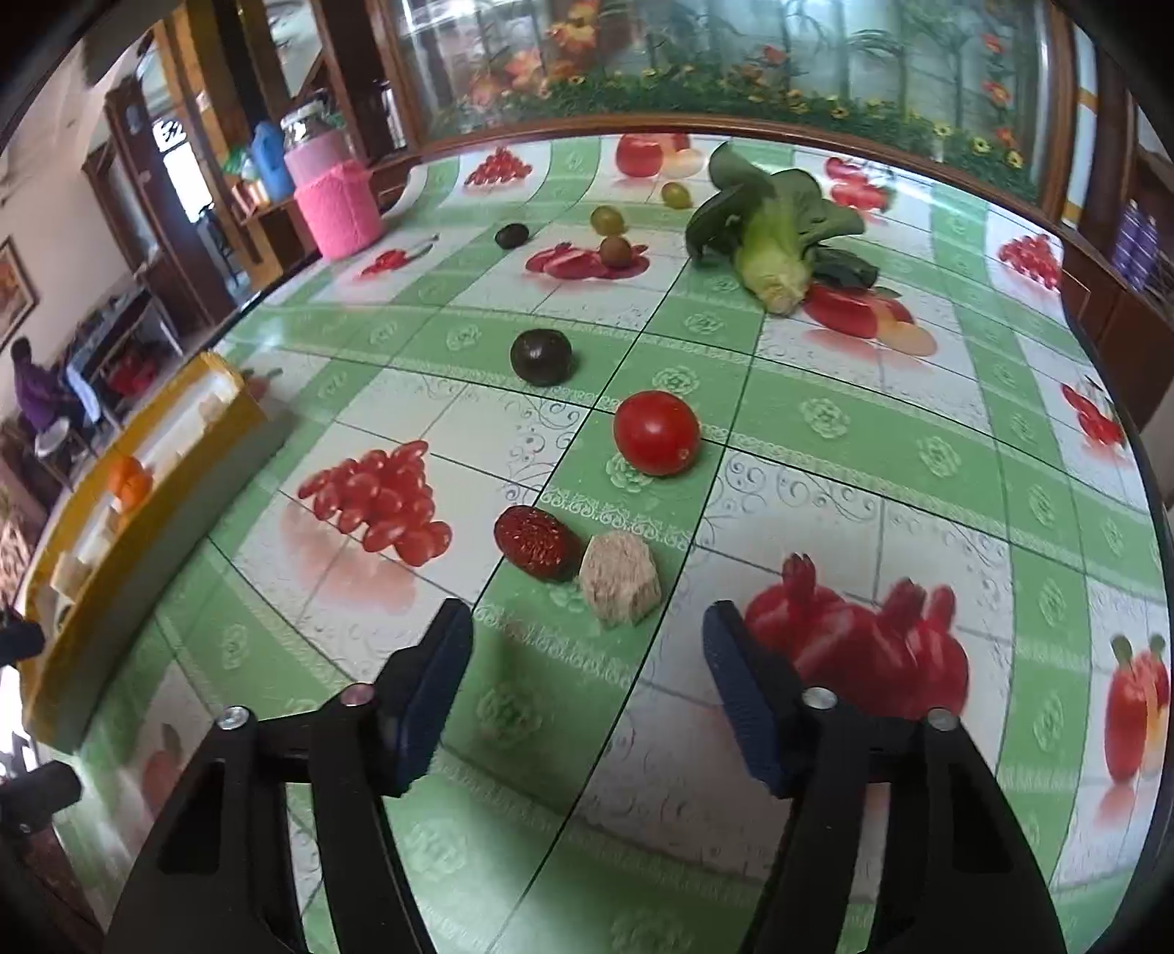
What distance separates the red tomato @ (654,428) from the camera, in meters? About 0.15 m from the camera.
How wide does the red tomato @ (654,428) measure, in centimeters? 3 cm
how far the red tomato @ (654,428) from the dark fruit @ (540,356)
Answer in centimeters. They're about 7 cm apart.
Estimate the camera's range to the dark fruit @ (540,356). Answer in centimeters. Roughly 19 cm from the viewpoint.
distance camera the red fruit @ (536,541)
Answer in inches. Roughly 5 in.
